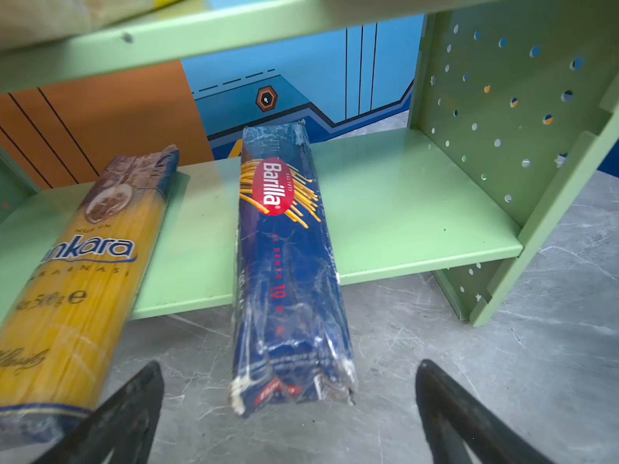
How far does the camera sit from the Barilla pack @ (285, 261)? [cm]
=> ~14.6 centimetres
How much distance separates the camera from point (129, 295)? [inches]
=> ~7.1 inches
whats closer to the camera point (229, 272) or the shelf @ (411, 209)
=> Point (229, 272)
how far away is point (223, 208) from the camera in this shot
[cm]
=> ~25.6 centimetres
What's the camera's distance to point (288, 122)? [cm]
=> ~55.9 centimetres
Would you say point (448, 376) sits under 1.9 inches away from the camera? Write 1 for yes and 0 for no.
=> 0
